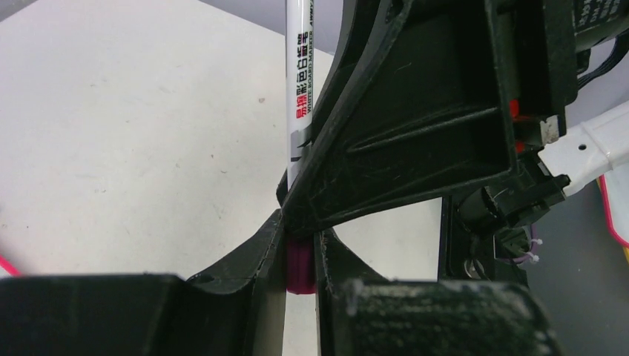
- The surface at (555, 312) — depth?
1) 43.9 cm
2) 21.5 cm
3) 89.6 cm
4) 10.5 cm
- 1) 43.9 cm
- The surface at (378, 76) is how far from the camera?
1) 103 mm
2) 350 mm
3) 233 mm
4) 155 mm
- 1) 103 mm
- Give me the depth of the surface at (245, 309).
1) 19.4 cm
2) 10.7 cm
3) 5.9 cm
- 3) 5.9 cm
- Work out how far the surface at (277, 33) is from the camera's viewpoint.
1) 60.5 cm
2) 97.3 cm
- 1) 60.5 cm
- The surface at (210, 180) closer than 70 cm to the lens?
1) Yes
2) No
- 1) Yes
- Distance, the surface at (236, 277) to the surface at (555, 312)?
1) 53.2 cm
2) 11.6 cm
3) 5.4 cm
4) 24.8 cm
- 1) 53.2 cm
